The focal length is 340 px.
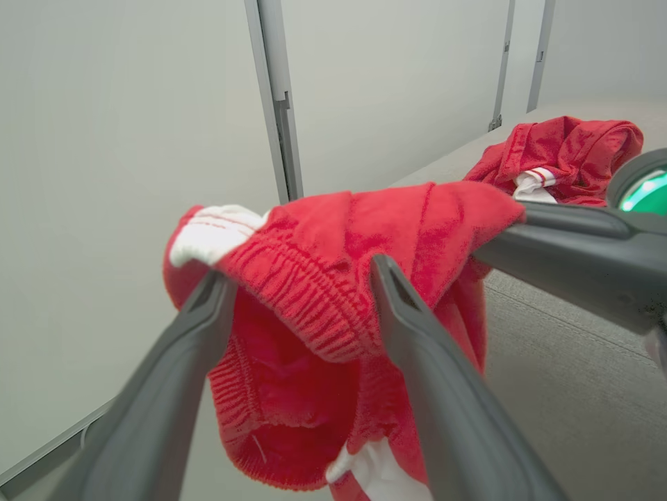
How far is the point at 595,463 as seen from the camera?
1.116ft

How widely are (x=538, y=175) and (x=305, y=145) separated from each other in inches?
19.37

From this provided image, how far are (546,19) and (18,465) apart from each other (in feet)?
6.21

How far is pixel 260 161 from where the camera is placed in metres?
0.68

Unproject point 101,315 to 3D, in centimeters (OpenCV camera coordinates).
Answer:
(-38.8, 10.9, 54.9)

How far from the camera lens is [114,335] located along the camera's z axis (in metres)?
0.58

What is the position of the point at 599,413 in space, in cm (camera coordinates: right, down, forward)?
(24.6, 15.0, 32.1)

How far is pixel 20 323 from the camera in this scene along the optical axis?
1.527ft

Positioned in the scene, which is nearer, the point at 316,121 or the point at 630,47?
the point at 316,121

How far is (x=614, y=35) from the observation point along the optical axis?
3.526 feet

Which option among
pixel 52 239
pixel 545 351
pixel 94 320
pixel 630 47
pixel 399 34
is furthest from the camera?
pixel 630 47

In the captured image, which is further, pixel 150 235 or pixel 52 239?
pixel 150 235

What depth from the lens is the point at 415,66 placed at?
0.95m

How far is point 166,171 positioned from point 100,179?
0.10 m

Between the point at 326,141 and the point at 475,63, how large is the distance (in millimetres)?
764

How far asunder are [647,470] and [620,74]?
1307 mm

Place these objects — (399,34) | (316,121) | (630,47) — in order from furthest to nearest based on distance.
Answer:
(630,47) → (399,34) → (316,121)

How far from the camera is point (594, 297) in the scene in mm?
98

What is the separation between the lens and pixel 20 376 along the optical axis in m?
0.49

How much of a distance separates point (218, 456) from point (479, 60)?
1.41 meters

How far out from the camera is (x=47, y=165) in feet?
1.41

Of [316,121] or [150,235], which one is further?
[316,121]

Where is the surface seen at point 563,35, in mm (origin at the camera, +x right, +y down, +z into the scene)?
(827, -768, 1200)
